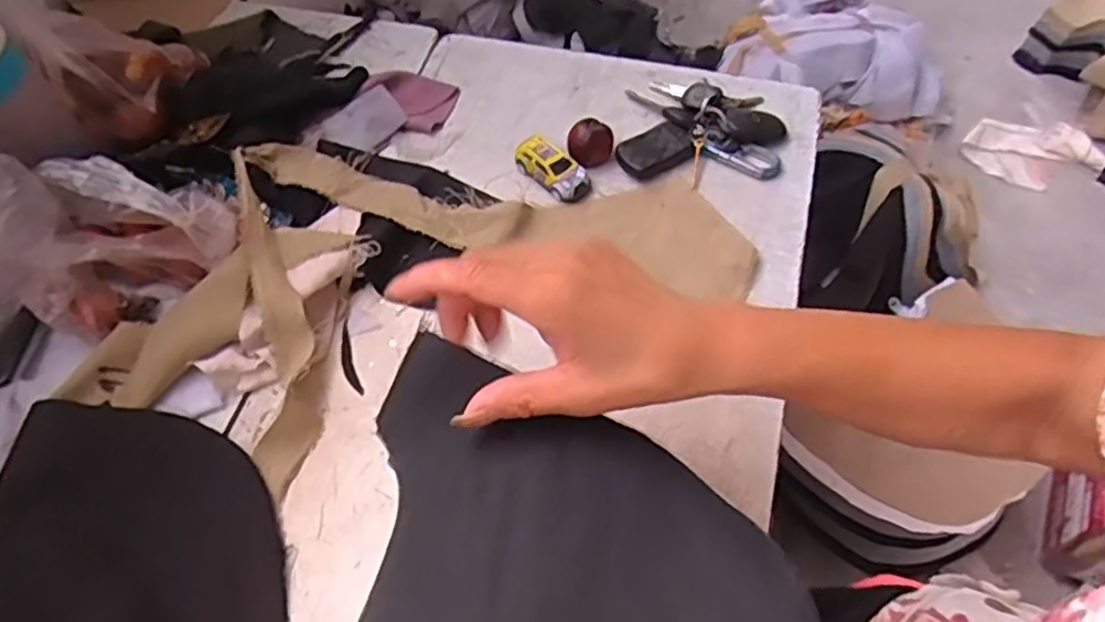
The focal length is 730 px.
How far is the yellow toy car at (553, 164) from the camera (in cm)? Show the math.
Endpoints: (520, 143), (587, 196)
Physical size ~ 6.6 cm
Size in the image = sqrt((587 - 520)**2 + (196 - 143)**2) = 85 px
Distance from the camera = focal length * physical size / size in the image = 730 * 6.6 / 85 = 56.7 cm
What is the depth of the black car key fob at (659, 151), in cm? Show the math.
Endpoints: (621, 167), (690, 134)
Physical size ~ 6.0 cm
Size in the image = sqrt((690 - 621)**2 + (167 - 134)**2) = 76 px
Distance from the camera = focal length * physical size / size in the image = 730 * 6.0 / 76 = 57.6 cm
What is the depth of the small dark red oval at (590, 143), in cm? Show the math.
Endpoints: (590, 117), (590, 169)
Physical size ~ 4.0 cm
Size in the image = 169 - 117 = 52 px
Distance from the camera = focal length * physical size / size in the image = 730 * 4.0 / 52 = 56.2 cm
